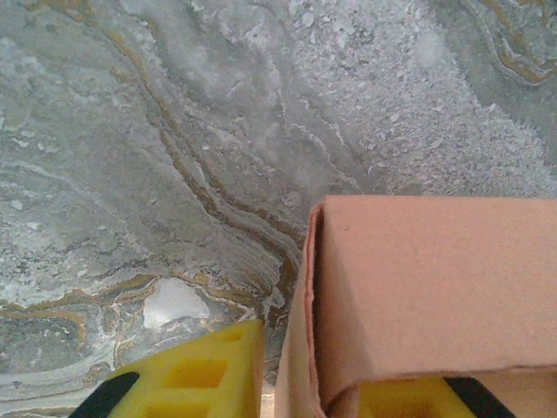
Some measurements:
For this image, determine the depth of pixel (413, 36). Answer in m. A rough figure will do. 0.12 m
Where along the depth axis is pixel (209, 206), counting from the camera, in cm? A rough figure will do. 11 cm
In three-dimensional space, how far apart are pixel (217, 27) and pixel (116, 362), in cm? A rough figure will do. 11 cm
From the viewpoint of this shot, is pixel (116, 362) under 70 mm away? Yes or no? no
